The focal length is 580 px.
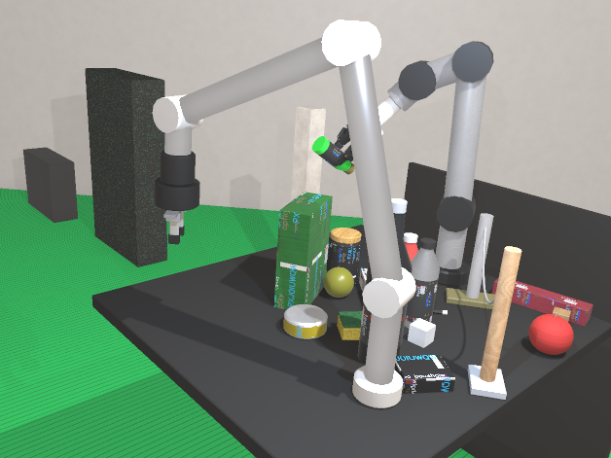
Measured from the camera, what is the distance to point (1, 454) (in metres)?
1.741

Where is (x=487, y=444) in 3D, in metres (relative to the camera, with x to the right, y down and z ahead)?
(0.568, 0.673, 1.821)

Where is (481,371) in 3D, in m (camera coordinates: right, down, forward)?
(0.300, 0.245, 1.000)

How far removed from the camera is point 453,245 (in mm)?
1372

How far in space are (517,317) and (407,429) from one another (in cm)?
49.0

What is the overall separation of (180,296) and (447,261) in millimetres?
623

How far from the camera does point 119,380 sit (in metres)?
2.121

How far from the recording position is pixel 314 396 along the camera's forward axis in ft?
3.112

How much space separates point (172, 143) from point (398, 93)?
55.9 cm

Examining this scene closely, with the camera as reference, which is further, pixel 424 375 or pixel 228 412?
pixel 424 375

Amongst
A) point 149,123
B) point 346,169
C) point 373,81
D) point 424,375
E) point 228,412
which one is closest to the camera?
point 373,81

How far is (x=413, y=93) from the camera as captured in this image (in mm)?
1304

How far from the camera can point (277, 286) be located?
3.962ft

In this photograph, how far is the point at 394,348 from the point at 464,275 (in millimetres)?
532

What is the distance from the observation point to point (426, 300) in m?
1.154

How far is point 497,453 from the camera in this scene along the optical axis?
5.905 feet

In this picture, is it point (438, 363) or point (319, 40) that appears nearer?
point (319, 40)

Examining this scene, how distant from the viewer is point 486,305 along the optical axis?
50.43 inches

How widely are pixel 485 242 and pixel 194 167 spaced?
635 mm

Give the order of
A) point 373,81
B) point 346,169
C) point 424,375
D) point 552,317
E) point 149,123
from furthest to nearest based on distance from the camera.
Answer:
point 149,123, point 346,169, point 552,317, point 424,375, point 373,81

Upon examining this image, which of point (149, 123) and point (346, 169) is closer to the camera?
point (346, 169)

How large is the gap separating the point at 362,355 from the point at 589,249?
2.523 ft

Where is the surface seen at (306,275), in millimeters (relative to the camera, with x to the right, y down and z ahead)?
(3, 95, 1183)
